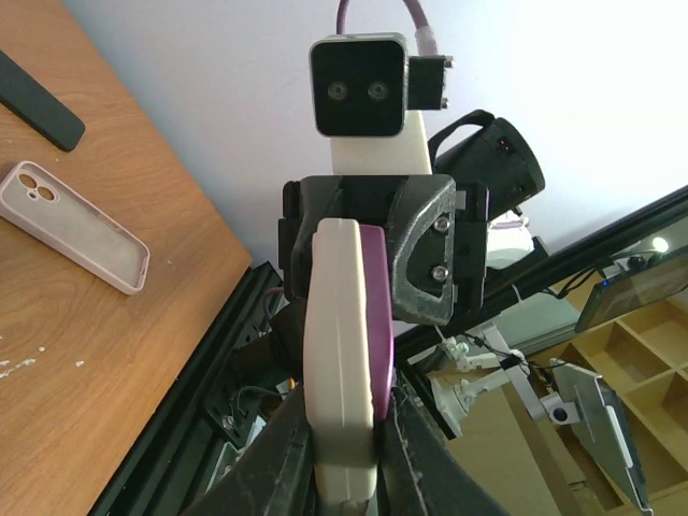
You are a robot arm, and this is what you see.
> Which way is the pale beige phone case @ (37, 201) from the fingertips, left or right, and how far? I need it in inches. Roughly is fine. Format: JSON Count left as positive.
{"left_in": 11}
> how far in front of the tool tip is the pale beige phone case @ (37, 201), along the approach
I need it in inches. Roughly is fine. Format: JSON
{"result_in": 12}
